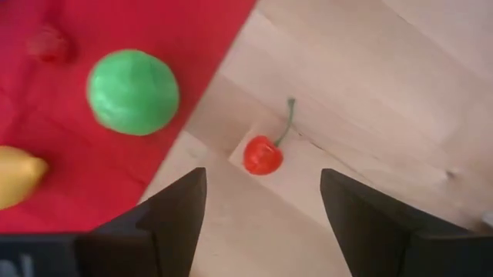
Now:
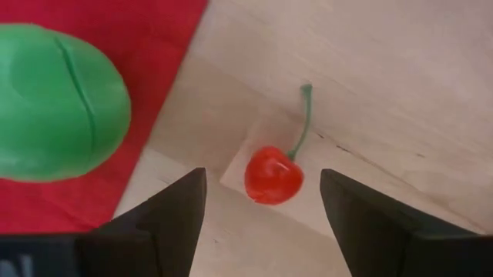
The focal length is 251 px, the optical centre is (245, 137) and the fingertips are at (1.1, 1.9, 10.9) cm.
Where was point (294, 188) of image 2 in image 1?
[275, 165]
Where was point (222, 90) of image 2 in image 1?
[235, 97]
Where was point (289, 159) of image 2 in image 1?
[274, 145]
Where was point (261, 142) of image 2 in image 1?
[258, 133]
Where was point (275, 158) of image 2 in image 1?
[265, 143]
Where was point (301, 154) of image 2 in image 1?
[285, 145]
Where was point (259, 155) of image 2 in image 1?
[255, 140]
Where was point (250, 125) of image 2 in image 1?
[251, 121]
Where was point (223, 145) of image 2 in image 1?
[232, 133]
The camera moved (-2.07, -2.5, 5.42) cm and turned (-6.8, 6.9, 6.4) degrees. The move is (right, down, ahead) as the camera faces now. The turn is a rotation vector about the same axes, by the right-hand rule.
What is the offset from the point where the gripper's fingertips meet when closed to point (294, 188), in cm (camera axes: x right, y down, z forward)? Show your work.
Same point in image 1: (275, 165)
Lens distortion: small
Without the rotation = (275, 165) rotated by (6.8, -6.9, -6.4) degrees = (246, 133)
Disparity in y = 133 - 188 = -55 px
Pixels from centre = 133 - 137 = -4 px
Depth = (focal length · move down - pixels from centre · move ahead) / disparity = (251 · (-2.5) - (-4) · 5.42) / (-55) = (-627.5 - (-21.68)) / (-55) = -605.82 / (-55) = 11.0 cm
Right of the camera = (x - centre x) · depth / focal length = (294 - 245) · 11.0 / 251 = 2.1 cm
Down from the camera = (y - centre y) · depth / focal length = (188 - 137) · 11.0 / 251 = 2.2 cm
Offset = (right, down, depth) - fingertips = (2.1, 2.2, 11.0) - (1.1, 1.9, 10.9) = (1.0, 0.3, 0.1) cm
Is that point where the fingertips would close? yes
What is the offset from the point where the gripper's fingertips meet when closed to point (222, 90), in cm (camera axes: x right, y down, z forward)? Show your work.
Same point in image 1: (235, 97)
Lens distortion: small
Without the rotation = (235, 97) rotated by (6.8, -6.9, -6.4) degrees = (197, 68)
Disparity in x = 197 - 222 = -25 px
Pixels from centre = 197 - 245 = -48 px
Depth = (focal length · move right - pixels from centre · move ahead) / disparity = (251 · (-2.07) - (-48) · 5.42) / (-25) = (-519.57 - (-260.16)) / (-25) = -259.41 / (-25) = 10.4 cm
Right of the camera = (x - centre x) · depth / focal length = (222 - 245) · 10.4 / 251 = -1.0 cm
Down from the camera = (y - centre y) · depth / focal length = (90 - 137) · 10.4 / 251 = -1.9 cm
Offset = (right, down, depth) - fingertips = (-1.0, -1.9, 10.4) - (1.1, 1.9, 10.9) = (-2.1, -3.8, -0.5) cm
Is that point where the fingertips would close? no
